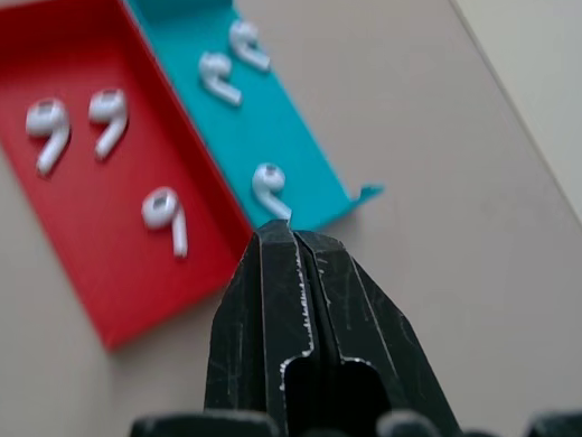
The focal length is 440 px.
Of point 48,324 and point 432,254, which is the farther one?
point 432,254

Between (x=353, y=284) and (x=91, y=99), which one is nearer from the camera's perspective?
(x=353, y=284)

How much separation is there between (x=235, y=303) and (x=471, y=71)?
0.32 metres

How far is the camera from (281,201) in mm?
230

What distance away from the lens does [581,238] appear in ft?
1.02

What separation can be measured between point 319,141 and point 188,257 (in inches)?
4.00

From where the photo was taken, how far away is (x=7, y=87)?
0.19 metres

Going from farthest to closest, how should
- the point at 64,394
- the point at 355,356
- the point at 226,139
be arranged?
1. the point at 226,139
2. the point at 64,394
3. the point at 355,356

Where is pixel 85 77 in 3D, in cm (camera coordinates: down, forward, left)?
(-6.9, 20.8, 10.0)

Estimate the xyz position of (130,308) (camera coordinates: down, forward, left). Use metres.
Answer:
(0.038, 0.184, 0.068)

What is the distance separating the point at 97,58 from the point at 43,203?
0.08 metres

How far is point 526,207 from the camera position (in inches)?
11.84

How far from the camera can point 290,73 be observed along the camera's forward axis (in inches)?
10.25

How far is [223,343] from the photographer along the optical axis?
0.06 m

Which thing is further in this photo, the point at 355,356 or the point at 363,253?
the point at 363,253

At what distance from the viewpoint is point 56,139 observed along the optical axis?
0.19m

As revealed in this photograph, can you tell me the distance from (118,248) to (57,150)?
0.05 metres

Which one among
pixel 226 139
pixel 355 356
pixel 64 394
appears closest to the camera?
pixel 355 356

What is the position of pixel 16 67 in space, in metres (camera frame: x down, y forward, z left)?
(-0.069, 0.194, 0.126)

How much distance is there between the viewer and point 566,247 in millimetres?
303

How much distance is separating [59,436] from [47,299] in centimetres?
5.3

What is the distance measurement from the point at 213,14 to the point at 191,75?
4.3 centimetres

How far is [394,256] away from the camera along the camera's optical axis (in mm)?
246
